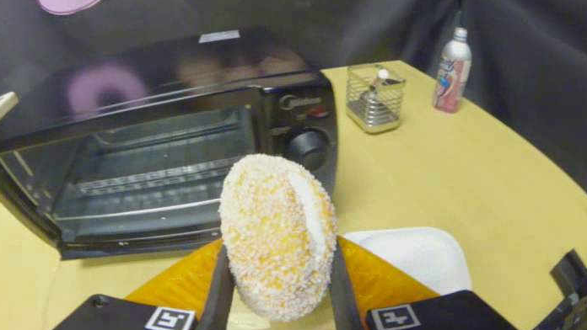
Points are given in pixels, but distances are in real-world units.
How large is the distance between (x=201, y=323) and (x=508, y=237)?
351 millimetres

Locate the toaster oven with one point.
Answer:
(153, 159)

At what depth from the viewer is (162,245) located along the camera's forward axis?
0.244 metres

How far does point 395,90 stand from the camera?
15.71 inches

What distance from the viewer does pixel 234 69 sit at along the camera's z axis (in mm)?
192

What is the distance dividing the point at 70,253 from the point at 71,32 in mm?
581

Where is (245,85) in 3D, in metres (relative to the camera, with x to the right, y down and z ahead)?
(-0.031, -0.058, 0.168)

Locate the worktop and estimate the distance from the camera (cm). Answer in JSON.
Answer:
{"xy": [464, 176], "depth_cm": 34.5}

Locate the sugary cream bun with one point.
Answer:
(278, 236)

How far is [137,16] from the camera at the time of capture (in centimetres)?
45.0

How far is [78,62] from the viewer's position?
479 mm

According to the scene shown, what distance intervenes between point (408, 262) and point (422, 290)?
186 millimetres

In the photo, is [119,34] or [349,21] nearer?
[119,34]

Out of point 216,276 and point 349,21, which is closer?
point 216,276

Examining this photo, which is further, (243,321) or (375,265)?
(243,321)

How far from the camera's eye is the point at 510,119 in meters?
0.683

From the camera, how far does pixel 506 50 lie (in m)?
0.586

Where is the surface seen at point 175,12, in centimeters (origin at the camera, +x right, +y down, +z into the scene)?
(-25.7, -37.5, 47.3)

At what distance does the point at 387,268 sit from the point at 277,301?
0.160 feet

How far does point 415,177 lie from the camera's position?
355 mm
